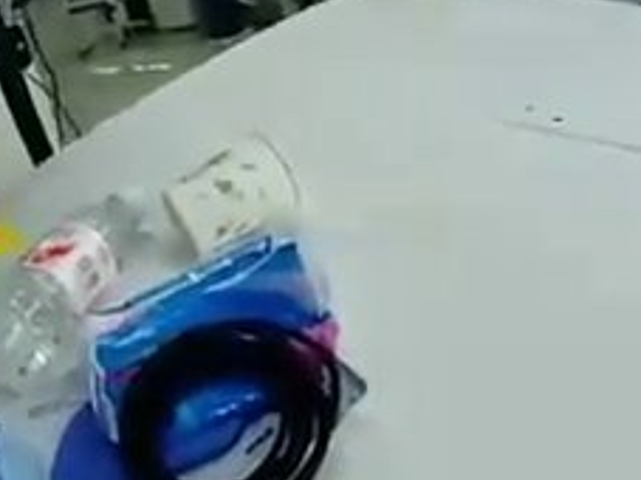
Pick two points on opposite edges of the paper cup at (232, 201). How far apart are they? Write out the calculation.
Physical size ≈ 8.3 cm
Endpoints: (183, 231), (288, 168)
Apparent size = √((288 − 183)² + (231 − 168)²) = 122 px
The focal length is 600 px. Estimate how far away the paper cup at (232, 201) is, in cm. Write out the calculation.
Distance = focal length × physical size ÷ apparent size = 600 × 8.3 ÷ 122 = 40.8 cm
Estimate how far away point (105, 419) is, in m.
0.290
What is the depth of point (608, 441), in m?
0.261
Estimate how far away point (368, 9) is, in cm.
90.0
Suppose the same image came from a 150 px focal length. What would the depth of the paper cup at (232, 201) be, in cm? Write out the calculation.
Distance = focal length × physical size ÷ apparent size = 150 × 8.3 ÷ 122 = 10.2 cm
